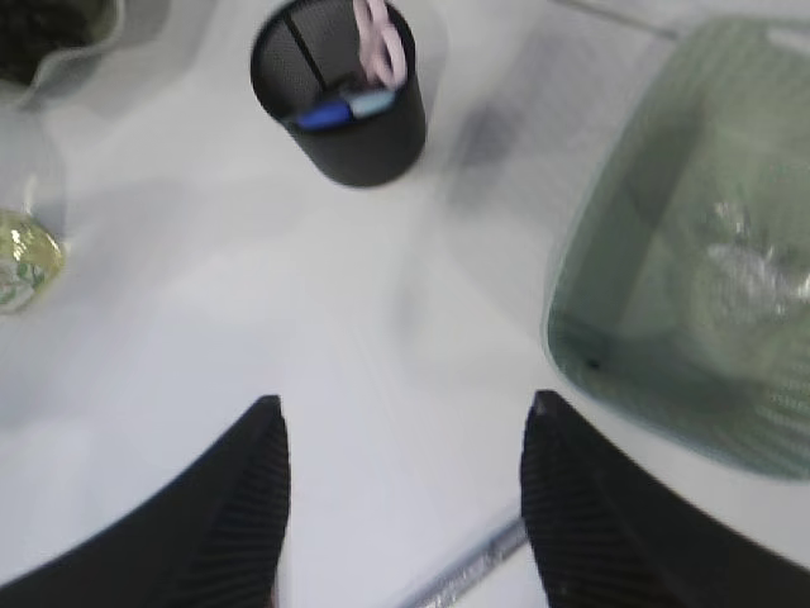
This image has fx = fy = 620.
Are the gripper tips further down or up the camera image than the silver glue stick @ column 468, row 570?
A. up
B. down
A. up
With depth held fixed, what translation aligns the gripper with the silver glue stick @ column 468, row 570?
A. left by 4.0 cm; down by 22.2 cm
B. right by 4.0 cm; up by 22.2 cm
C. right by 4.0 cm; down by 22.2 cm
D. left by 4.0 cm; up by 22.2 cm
C. right by 4.0 cm; down by 22.2 cm
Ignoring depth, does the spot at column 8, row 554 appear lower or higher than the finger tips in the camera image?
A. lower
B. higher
A. lower
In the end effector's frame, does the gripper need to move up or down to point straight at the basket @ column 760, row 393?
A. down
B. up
A. down
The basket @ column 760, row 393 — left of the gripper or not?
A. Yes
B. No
B. No
